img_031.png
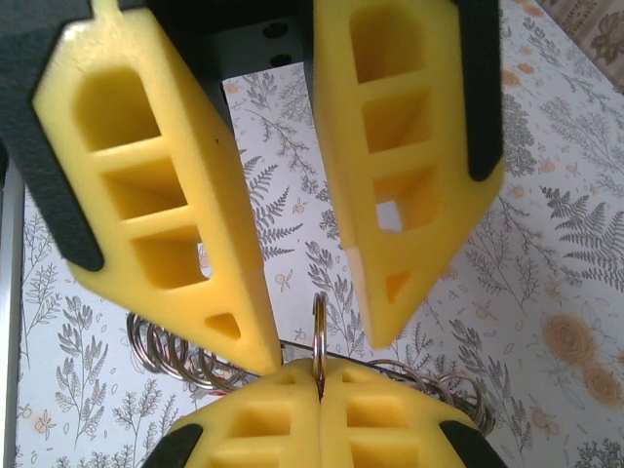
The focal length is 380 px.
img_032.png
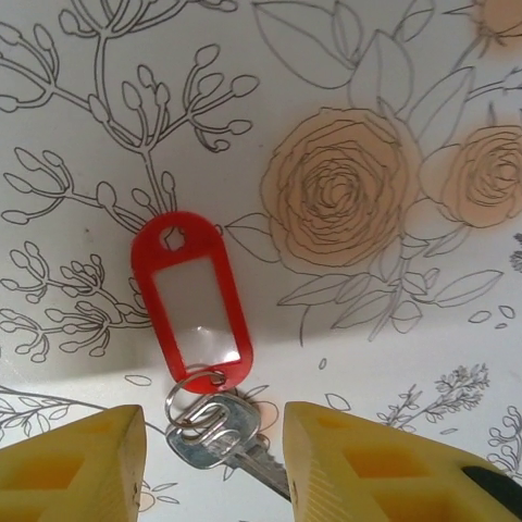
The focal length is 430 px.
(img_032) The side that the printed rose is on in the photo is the right.
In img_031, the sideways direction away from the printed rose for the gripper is left.
